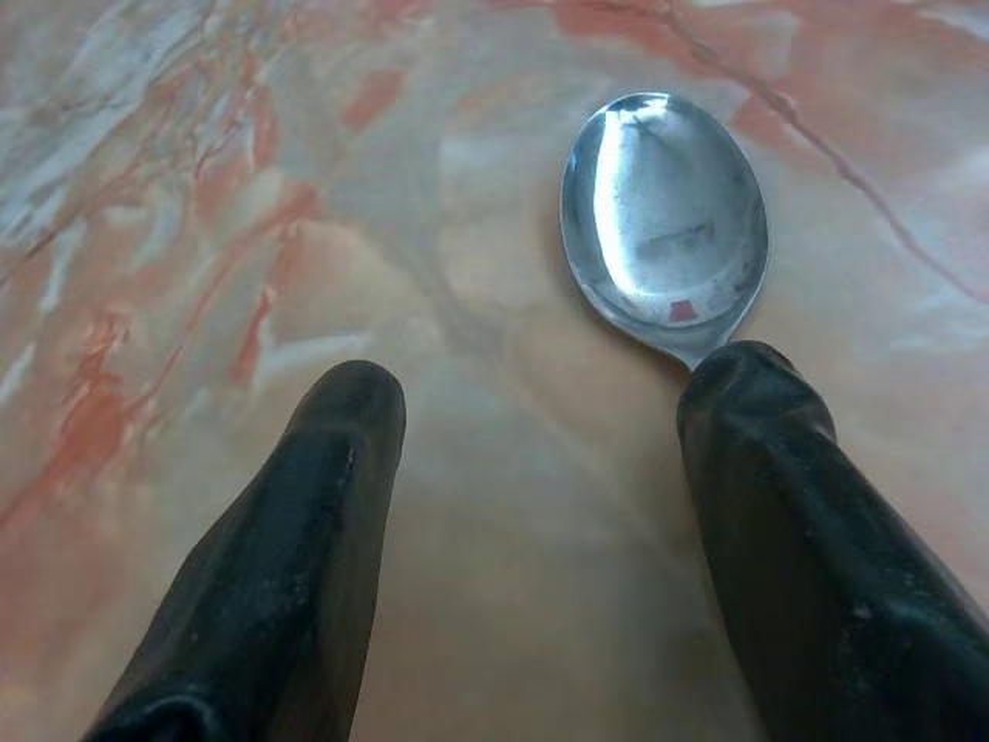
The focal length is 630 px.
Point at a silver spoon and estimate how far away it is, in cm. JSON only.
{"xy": [660, 200], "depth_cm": 13.9}
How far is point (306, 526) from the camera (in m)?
0.062
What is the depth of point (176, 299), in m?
0.187
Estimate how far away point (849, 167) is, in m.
0.138
